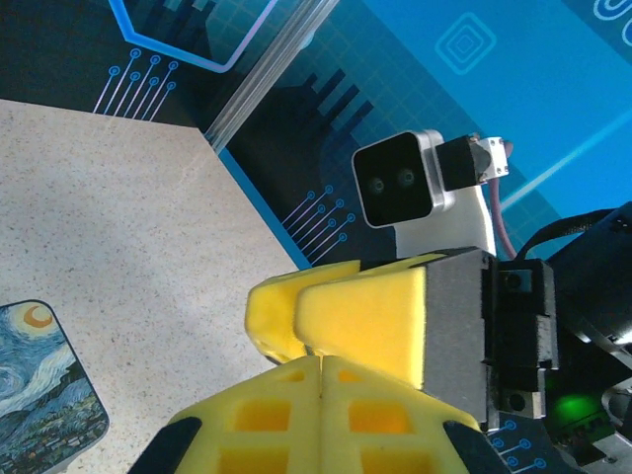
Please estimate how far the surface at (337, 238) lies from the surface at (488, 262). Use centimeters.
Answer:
Approx. 63.6 centimeters.
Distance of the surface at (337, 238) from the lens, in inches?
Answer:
Approx. 30.8 inches.
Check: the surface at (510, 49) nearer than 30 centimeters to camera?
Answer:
No.
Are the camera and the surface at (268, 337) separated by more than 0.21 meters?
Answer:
No.
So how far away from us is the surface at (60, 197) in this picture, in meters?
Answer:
Approx. 0.488 meters.
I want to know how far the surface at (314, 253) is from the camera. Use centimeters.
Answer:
Approx. 81.2 centimeters.
